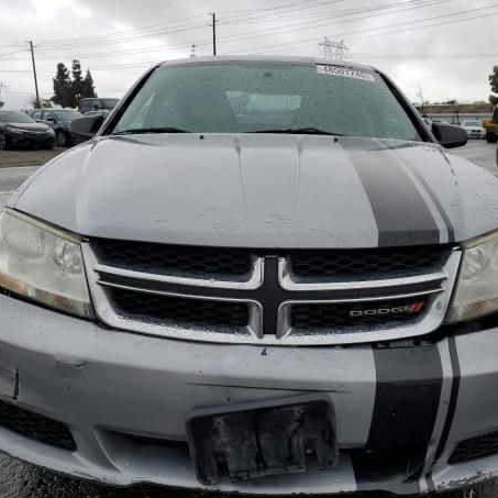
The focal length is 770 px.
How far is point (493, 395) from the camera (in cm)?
227.9
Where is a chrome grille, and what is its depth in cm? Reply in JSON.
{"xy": [270, 292], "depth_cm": 226.1}
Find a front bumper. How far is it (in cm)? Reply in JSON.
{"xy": [194, 375], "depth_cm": 218.3}
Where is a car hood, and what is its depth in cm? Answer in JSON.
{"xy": [268, 191], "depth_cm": 243.4}
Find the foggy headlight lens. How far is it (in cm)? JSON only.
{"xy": [39, 263], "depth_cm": 243.1}
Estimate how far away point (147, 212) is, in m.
2.346
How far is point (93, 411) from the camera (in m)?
2.255
